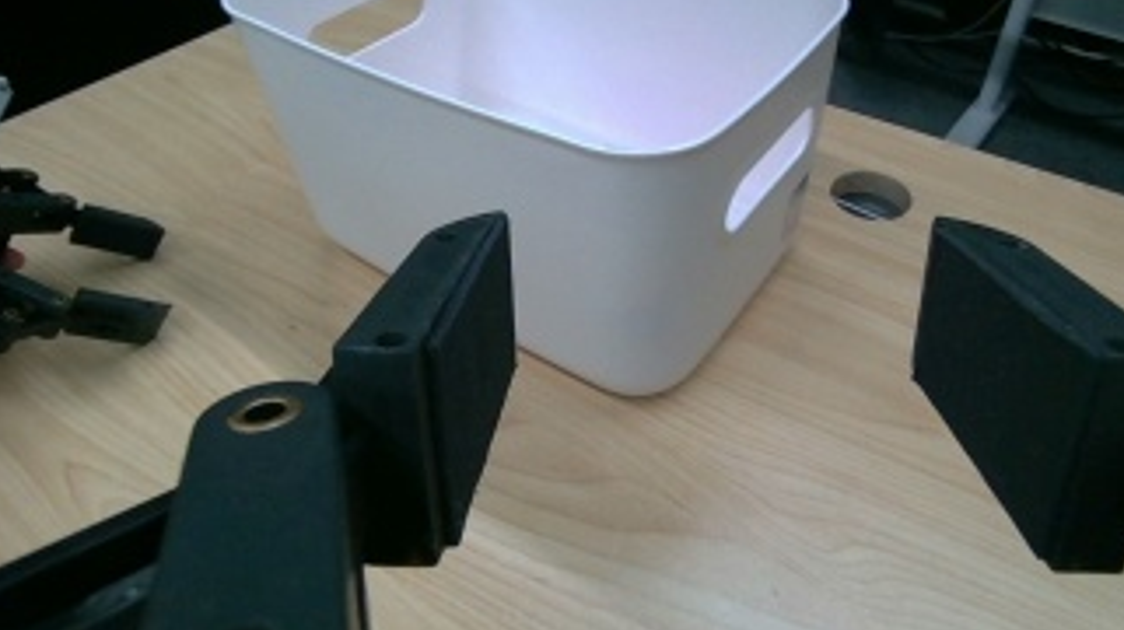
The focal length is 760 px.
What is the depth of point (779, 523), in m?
0.31
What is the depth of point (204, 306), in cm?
40.4
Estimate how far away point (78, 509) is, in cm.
31.6
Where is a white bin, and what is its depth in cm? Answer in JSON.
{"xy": [590, 96], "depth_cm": 48.4}
